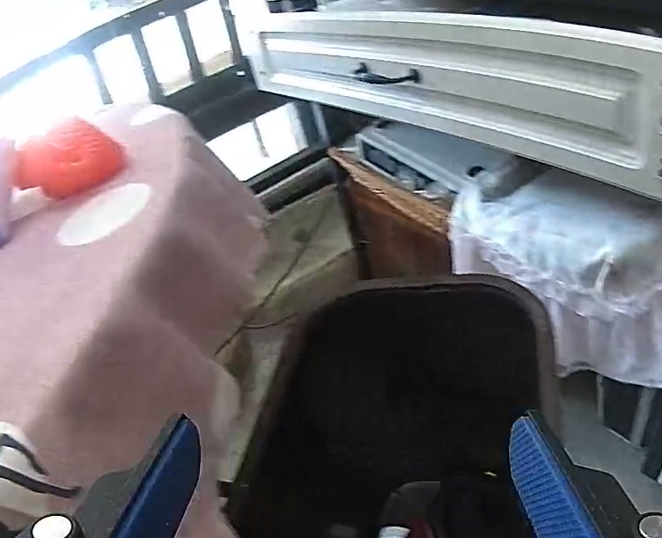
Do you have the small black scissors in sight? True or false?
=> false
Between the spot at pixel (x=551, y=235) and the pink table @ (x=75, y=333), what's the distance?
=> approx. 0.521 m
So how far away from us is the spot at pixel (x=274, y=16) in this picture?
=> approx. 0.781 m
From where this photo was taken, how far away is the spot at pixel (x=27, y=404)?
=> approx. 0.192 m
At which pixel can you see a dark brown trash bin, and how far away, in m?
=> (x=400, y=368), 0.488 m
